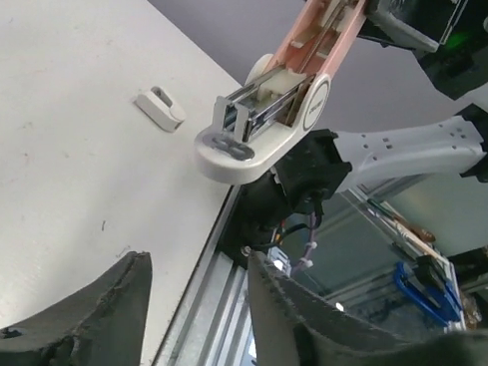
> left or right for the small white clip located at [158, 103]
Left.
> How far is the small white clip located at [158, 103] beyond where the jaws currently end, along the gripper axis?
35.8 centimeters from the fingertips.
